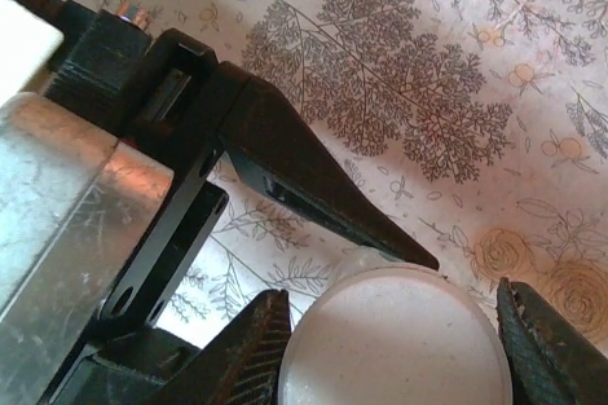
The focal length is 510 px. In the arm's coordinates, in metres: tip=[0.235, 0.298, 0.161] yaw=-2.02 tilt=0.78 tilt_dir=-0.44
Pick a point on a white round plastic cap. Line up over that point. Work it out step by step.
White round plastic cap: at (396, 360)
Spot straight below the gripper: (391, 311)
Error right in the picture ≈ 0.001 m
Error up in the picture ≈ -0.007 m
Picture right, in the arm's axes = (cos(yaw), sin(yaw)) = (cos(-2.02), sin(-2.02)) = (-0.434, -0.901)
Picture up, in the arm's axes = (-sin(yaw), cos(yaw)) = (0.901, -0.434)
Move = error right * picture right + error up * picture up = 0.001 * (-0.434, -0.901) + (-0.007) * (0.901, -0.434) = (-0.007, 0.002) m
Target = tip + move = (0.235, 0.298) + (-0.007, 0.002) = (0.228, 0.300) m
Distance to move = sqrt((-0.007)^2 + 0.002^2) = 0.007 m
Already lined up (within 0.02 m)? 0.007 < 0.02, so yes
